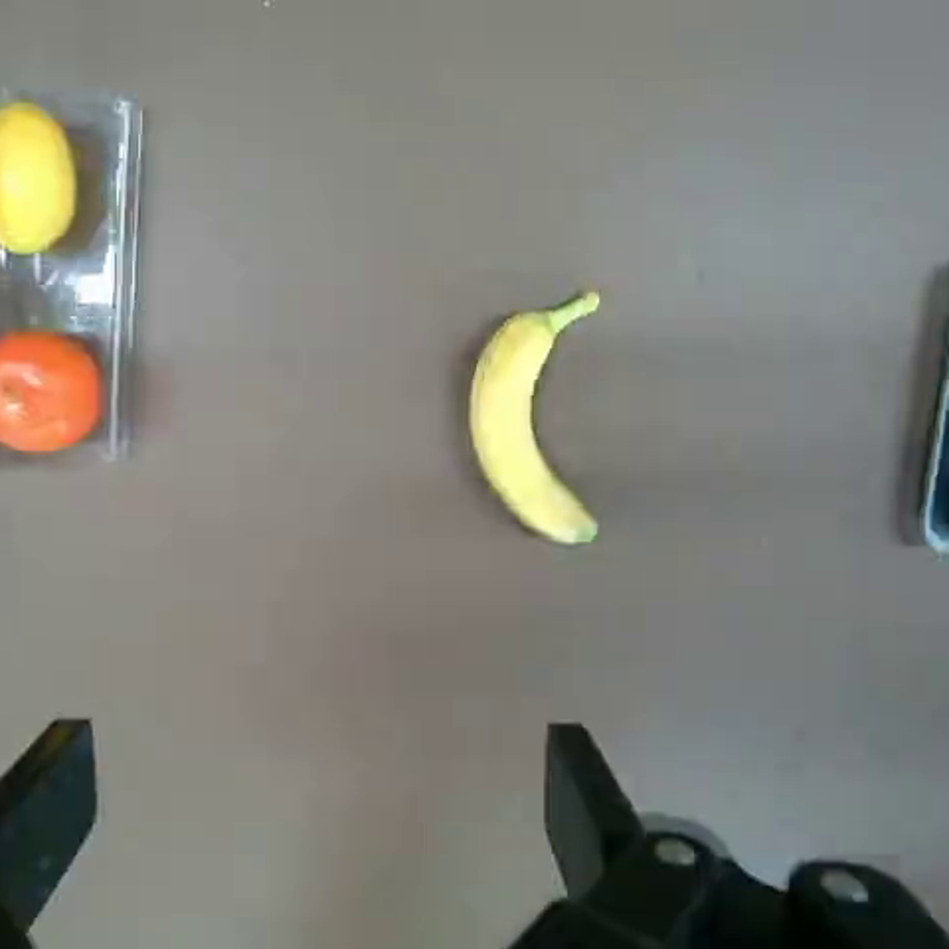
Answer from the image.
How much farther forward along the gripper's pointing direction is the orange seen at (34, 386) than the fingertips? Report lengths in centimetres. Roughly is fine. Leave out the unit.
30
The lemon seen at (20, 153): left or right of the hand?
left
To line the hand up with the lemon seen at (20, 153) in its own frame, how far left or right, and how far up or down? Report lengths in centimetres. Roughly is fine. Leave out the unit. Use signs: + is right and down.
(-18, -20)
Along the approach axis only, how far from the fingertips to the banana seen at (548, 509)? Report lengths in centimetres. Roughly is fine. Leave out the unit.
38
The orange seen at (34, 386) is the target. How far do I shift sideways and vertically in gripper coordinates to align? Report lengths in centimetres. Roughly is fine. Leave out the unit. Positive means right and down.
(-19, -7)
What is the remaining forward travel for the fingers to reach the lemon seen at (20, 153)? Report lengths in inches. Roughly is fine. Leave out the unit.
11
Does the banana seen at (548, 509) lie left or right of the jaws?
right
